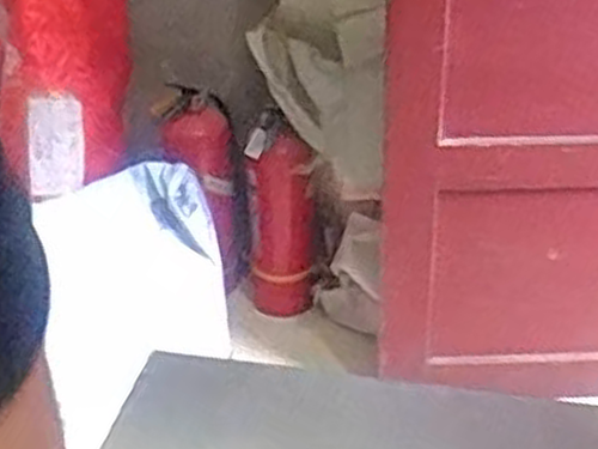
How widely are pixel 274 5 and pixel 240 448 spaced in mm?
1225

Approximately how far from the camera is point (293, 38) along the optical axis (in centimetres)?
170.5

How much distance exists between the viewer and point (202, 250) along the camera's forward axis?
1673 mm

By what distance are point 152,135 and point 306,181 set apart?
0.345 metres

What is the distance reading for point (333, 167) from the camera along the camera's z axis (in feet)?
5.538

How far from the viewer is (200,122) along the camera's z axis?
1.833 meters

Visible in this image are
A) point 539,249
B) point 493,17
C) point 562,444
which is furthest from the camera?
point 539,249

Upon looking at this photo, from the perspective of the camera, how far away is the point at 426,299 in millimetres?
1697

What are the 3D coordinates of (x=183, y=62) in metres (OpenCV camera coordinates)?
(-0.222, -0.312, 1.820)

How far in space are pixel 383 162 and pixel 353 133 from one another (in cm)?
7.9

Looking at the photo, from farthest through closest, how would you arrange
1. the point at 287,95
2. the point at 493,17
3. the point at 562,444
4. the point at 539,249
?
the point at 287,95
the point at 539,249
the point at 493,17
the point at 562,444

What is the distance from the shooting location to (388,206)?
1.631 m

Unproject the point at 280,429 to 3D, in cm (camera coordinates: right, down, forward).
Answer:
(-1.2, 13.7, 63.8)

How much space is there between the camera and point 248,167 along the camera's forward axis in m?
1.805

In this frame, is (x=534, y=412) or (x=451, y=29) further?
(x=451, y=29)

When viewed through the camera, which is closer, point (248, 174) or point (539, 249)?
point (539, 249)

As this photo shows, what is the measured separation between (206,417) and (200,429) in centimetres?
1.2

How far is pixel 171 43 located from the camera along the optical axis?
1823mm

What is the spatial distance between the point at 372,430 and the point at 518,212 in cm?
94.2

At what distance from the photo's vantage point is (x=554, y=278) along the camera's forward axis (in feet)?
5.152

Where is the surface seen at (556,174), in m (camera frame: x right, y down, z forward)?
(0.405, -0.079, 1.461)

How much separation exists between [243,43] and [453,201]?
51.8 cm

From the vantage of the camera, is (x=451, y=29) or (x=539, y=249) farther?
(x=539, y=249)
